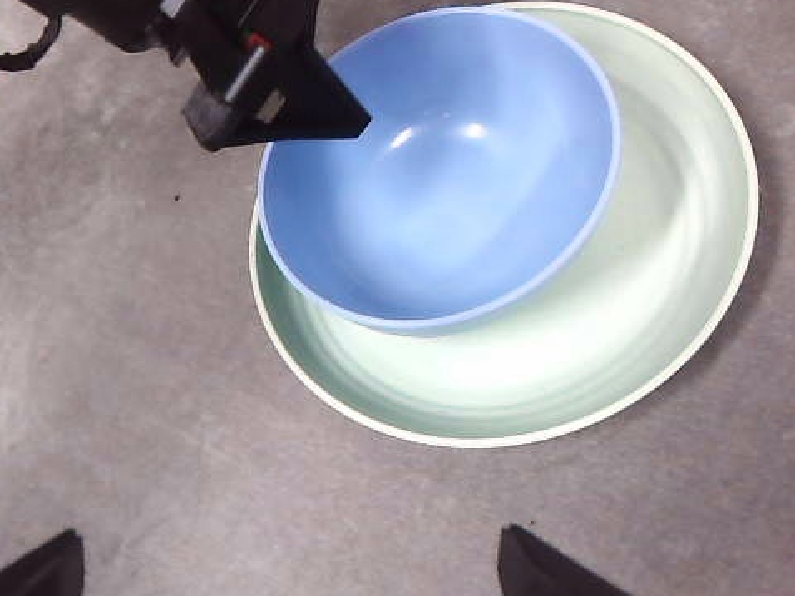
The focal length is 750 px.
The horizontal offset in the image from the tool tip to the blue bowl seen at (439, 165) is 3 inches right.
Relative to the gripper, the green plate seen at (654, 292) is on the right.
